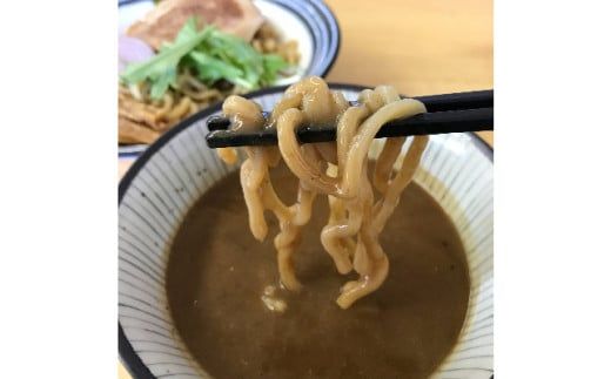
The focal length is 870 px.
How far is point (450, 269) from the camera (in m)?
0.410
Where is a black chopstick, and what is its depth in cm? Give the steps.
Location: (422, 123)
Endpoints: (206, 140), (492, 109)
Size in the image = sqrt((492 - 206)**2 + (140 - 109)**2) = 288 px
Actual size ~ 10.9 cm
Distance from the camera = focal length * actual size / size in the image = 870 * 10.9 / 288 = 32.9 cm
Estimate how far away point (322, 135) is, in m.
0.326
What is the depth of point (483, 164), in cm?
41.6
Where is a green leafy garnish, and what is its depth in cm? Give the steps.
Location: (206, 61)
Endpoints: (127, 66), (282, 59)
Size in the image = sqrt((282 - 127)**2 + (66 - 59)**2) = 155 px
Actual size ~ 10.1 cm
Distance from the camera = focal length * actual size / size in the image = 870 * 10.1 / 155 = 56.7 cm
